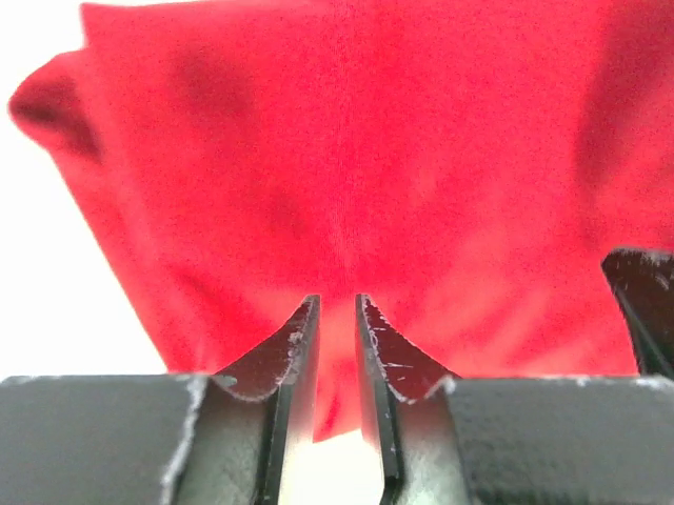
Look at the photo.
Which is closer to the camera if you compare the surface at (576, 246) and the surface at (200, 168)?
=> surface at (200, 168)
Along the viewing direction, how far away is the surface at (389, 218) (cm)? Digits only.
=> 16.8
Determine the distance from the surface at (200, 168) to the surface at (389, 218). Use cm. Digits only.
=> 7.7
